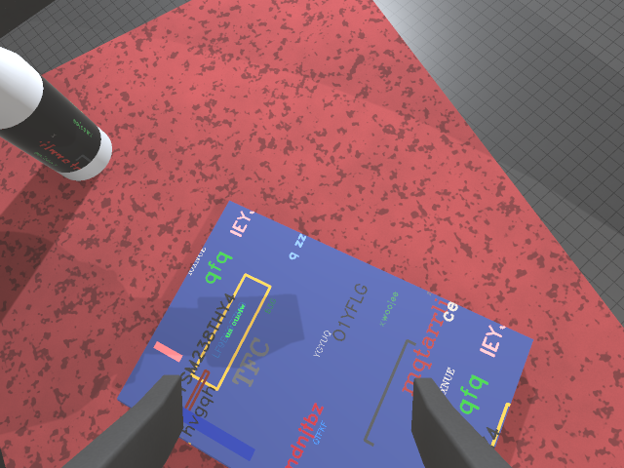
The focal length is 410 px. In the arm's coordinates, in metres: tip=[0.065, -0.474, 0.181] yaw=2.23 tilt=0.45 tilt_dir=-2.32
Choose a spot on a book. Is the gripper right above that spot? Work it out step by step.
Book: at (317, 354)
Where the gripper would land: (317, 384)
Gap right in the picture ≈ 0.000 m
Gap up in the picture ≈ 0.016 m
Picture right, in the arm's axes = (cos(yaw), sin(yaw)) = (cos(2.23), sin(2.23)) = (-0.612, 0.790)
Picture up, in the arm's axes = (-sin(yaw), cos(yaw)) = (-0.790, -0.612)
Move = gap right × picture right + gap up × picture up = 0.000 × (-0.612, 0.790) + 0.016 × (-0.790, -0.612) = (-0.013, -0.010) m
New position = tip + move = (0.065, -0.474) + (-0.013, -0.010) = (0.052, -0.484) m
Distance to move = √((-0.013)² + (-0.010)²) = 0.016 m
Lined up (within 0.02 m)? 0.016 < 0.02, so yes
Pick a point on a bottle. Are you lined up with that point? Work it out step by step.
Bottle: at (48, 122)
Where the gripper would land: (317, 384)
Gap right in the picture ≈ -0.165 m
Gap up in the picture ≈ 0.152 m
Picture right, in the arm's axes = (cos(yaw), sin(yaw)) = (cos(2.23), sin(2.23)) = (-0.612, 0.790)
Picture up, in the arm's axes = (-sin(yaw), cos(yaw)) = (-0.790, -0.612)
Move = gap right × picture right + gap up × picture up = -0.165 × (-0.612, 0.790) + 0.152 × (-0.790, -0.612) = (-0.019, -0.223) m
New position = tip + move = (0.065, -0.474) + (-0.019, -0.223) = (0.046, -0.697) m
Distance to move = √((-0.019)² + (-0.223)²) = 0.224 m
Lined up (within 0.02 m)? 0.224 ≥ 0.02, so no
